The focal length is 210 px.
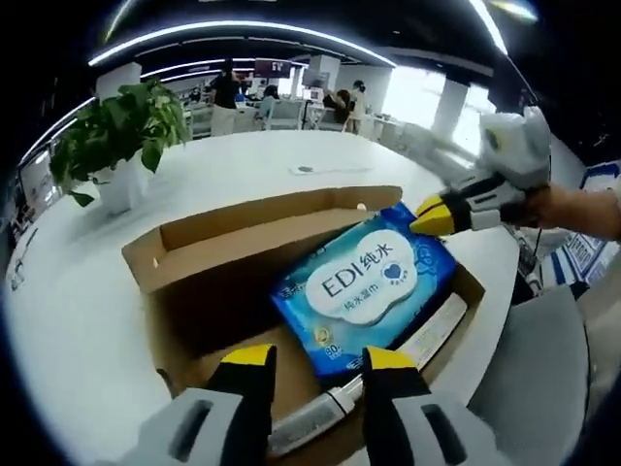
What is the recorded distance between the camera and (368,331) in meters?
0.156

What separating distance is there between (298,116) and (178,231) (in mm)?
2736

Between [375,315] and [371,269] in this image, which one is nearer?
[375,315]

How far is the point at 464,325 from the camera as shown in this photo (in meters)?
0.152

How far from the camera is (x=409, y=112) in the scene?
361.7 cm

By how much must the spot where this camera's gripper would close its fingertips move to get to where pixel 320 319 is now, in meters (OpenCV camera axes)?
(0.003, 0.005, 0.040)

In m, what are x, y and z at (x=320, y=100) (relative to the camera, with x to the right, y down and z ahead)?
(0.009, -2.742, 2.923)

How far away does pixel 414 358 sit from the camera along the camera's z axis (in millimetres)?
138

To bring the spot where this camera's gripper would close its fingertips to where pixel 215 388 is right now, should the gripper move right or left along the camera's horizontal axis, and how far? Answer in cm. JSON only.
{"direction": "left", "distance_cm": 3.7}

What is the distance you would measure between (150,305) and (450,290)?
29.7cm

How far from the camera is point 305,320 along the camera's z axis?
0.165m

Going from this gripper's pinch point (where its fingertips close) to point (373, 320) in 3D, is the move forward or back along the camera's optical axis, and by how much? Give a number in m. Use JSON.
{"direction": "forward", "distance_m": 0.032}

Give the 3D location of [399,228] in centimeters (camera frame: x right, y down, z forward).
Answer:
(8.2, -2.6, 20.1)

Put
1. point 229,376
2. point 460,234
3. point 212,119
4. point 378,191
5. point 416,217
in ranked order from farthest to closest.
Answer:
1. point 212,119
2. point 460,234
3. point 378,191
4. point 416,217
5. point 229,376

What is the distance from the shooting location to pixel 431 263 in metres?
0.179

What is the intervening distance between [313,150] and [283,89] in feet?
14.617

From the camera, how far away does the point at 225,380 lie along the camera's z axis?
6.5 centimetres

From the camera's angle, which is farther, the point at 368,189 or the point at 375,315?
the point at 368,189

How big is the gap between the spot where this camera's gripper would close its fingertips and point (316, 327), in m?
0.038

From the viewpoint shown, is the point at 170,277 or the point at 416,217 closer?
the point at 170,277

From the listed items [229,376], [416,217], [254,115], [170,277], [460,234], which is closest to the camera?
[229,376]

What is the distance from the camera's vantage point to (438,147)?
341.4 cm

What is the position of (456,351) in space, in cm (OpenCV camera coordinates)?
(18.5, 13.3, 20.8)

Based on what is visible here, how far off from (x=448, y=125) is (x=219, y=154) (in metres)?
4.671

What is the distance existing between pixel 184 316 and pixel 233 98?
9.105ft

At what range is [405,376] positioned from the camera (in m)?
0.074

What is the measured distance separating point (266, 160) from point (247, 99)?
4.852 metres
